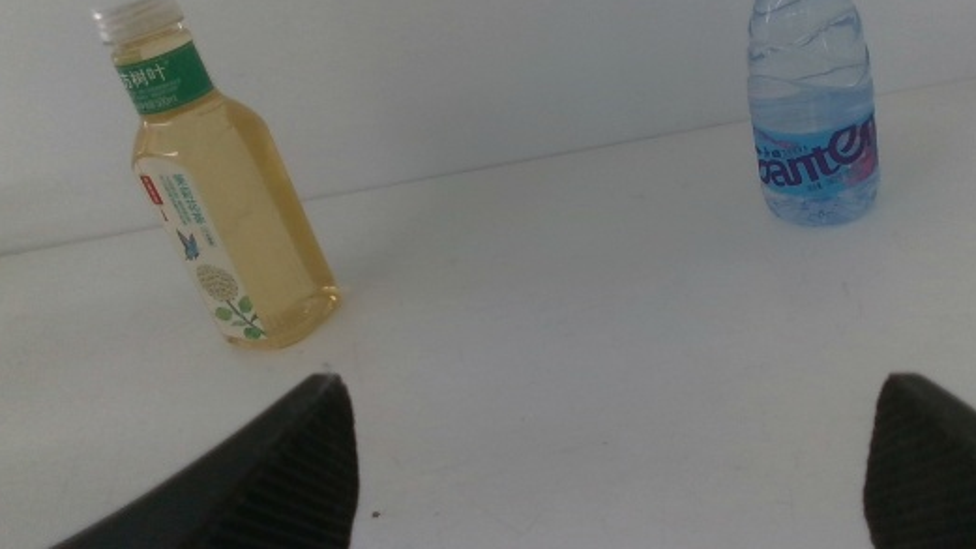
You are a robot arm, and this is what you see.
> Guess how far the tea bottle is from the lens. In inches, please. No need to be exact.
17
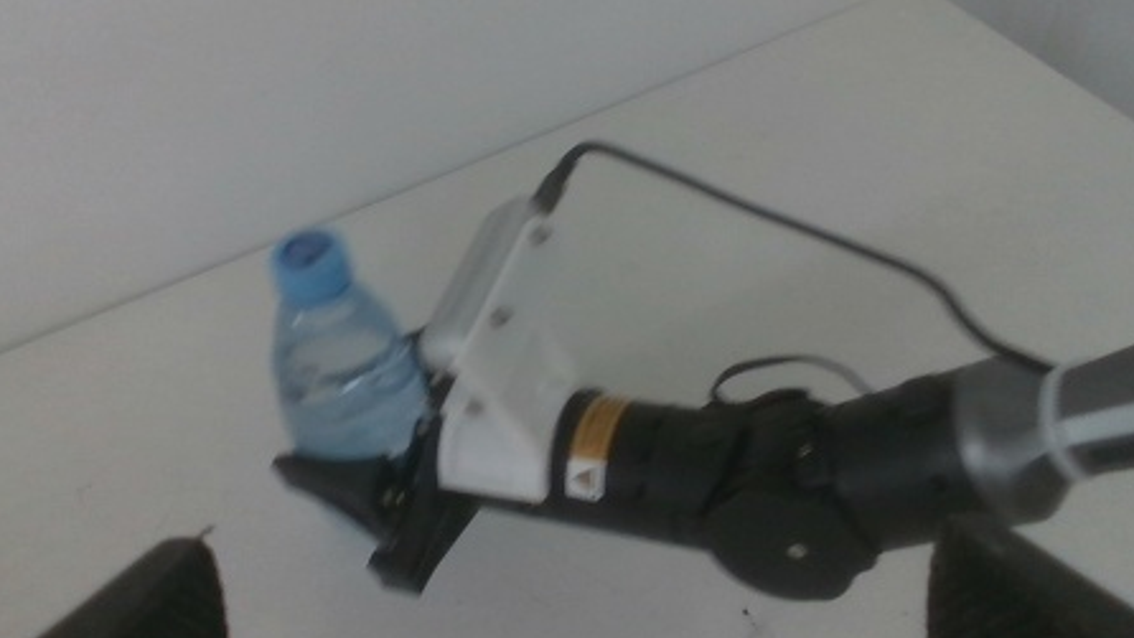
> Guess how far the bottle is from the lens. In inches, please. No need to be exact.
18
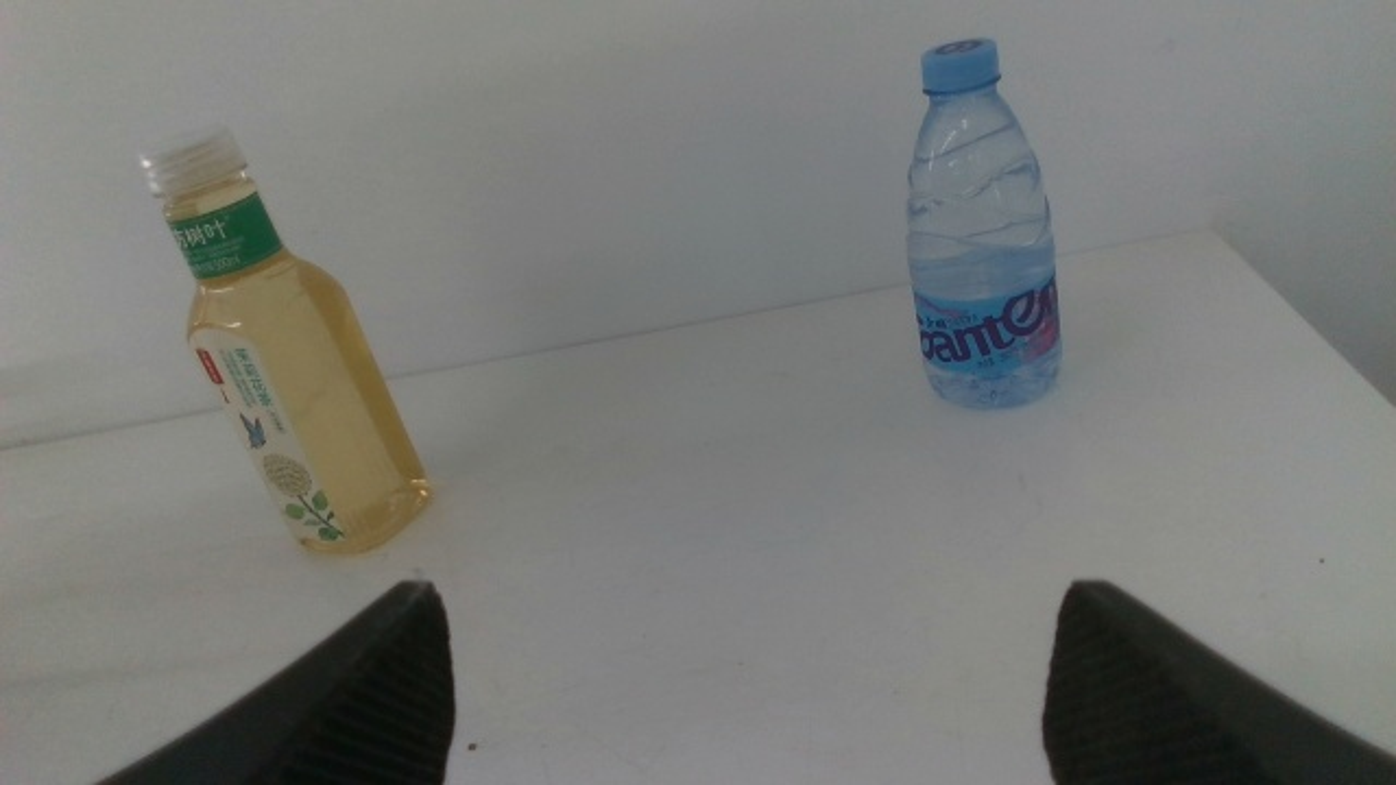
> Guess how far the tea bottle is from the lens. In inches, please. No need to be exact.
18
